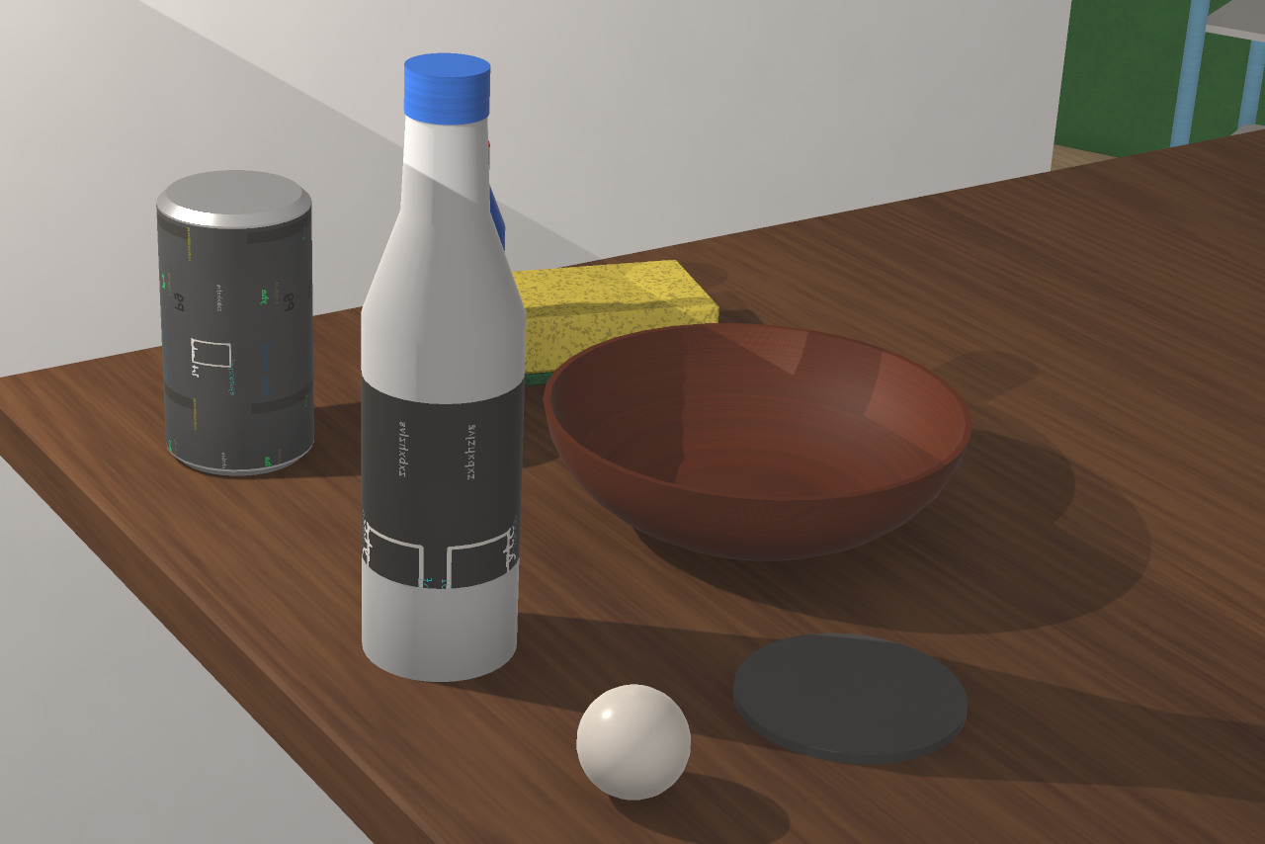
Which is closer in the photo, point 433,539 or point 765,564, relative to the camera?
point 433,539

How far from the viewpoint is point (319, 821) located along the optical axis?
1.728m

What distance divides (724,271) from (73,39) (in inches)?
16.38

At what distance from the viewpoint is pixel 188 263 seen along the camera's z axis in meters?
1.003

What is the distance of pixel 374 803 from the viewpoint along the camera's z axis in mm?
838

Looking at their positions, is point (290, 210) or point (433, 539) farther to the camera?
point (290, 210)

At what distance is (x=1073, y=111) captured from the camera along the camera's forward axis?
429.0 cm

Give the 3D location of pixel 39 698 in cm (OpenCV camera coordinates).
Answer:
(-38.9, 18.1, 155.1)

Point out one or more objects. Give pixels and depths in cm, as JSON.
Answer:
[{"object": "bottle", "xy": [442, 399], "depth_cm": 84.5}, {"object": "can", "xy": [236, 320], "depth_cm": 101.0}]

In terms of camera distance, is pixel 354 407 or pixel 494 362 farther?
pixel 354 407

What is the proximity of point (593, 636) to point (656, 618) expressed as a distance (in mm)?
30

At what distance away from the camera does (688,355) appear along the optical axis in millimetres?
1089

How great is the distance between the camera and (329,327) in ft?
3.949

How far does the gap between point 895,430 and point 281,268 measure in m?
0.281

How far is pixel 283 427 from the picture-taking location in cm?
104.0

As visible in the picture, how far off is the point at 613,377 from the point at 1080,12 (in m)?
3.329

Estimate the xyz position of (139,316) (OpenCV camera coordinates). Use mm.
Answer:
(-310, -66, 1488)

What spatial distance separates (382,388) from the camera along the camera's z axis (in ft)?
2.794
